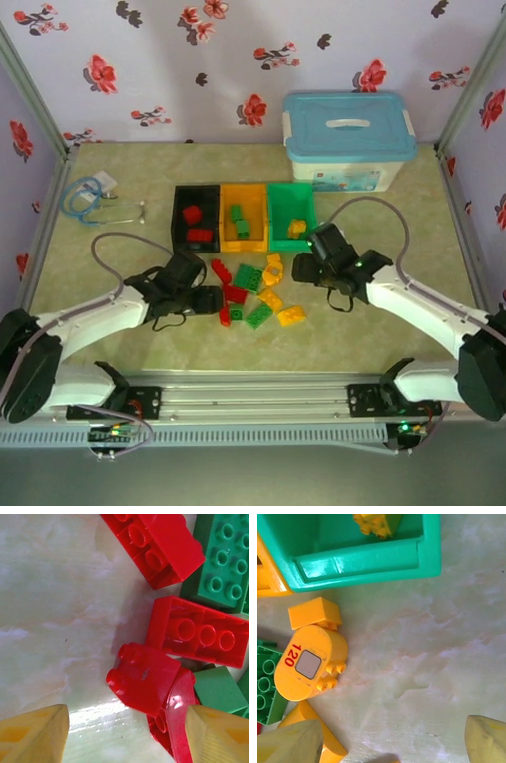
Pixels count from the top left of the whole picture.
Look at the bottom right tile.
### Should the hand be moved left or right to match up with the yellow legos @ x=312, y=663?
left

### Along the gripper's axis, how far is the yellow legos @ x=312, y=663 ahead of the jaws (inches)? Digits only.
3.3

